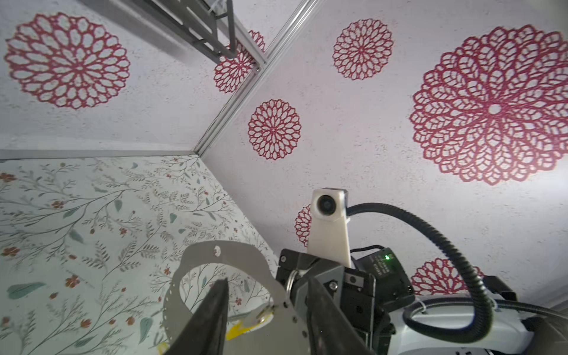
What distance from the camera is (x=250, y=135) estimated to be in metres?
0.782

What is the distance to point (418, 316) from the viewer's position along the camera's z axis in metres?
0.278

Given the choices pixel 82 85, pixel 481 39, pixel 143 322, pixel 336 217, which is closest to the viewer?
pixel 336 217

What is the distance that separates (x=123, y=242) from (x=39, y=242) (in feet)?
0.361

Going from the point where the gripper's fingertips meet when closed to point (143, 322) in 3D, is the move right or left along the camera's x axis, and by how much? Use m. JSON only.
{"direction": "left", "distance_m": 0.197}

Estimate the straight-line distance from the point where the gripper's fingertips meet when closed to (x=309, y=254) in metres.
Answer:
0.138

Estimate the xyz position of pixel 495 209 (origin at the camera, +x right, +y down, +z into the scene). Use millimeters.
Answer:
(640, 88, 557)

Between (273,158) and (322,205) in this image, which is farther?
(273,158)

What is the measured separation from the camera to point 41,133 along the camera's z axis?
1.284 ft

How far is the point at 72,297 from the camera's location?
283 mm

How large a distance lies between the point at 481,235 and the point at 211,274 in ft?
2.486

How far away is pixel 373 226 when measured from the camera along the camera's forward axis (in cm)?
66.4

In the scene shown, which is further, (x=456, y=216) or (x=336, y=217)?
(x=456, y=216)

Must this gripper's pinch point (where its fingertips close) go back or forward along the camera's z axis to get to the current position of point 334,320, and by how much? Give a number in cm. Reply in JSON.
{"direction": "back", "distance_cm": 2.9}

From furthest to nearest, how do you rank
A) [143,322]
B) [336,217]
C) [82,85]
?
[82,85]
[143,322]
[336,217]

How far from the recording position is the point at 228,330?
13.6 centimetres

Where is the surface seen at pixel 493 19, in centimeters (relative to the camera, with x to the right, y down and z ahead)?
(58.8, -37.7, 51.7)

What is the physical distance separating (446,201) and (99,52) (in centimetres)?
91.8

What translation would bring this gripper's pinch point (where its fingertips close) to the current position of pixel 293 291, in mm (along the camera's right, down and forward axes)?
(21, 30, 55)

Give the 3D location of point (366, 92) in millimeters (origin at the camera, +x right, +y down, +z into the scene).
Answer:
(317, -248, 634)

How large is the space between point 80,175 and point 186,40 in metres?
0.330

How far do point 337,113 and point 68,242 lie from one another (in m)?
0.722

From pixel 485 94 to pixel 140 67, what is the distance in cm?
87.4

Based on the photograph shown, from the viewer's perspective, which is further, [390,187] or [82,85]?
[390,187]

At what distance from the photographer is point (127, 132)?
0.539 metres

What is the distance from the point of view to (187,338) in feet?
0.210

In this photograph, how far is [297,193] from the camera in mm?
742
